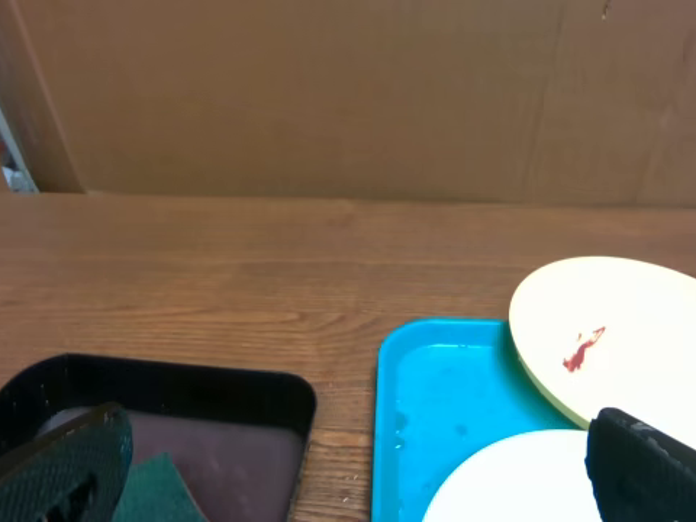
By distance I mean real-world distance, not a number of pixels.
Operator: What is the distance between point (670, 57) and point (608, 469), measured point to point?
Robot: Approximately 56.2 cm
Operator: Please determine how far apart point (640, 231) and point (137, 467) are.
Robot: Approximately 54.5 cm
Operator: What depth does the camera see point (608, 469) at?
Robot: Approximately 8.7 cm
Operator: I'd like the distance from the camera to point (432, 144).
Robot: Approximately 57.7 cm
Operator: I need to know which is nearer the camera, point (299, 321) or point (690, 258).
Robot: Point (299, 321)
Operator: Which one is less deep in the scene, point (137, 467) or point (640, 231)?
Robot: Point (137, 467)
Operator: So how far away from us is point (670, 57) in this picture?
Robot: Approximately 49.0 cm
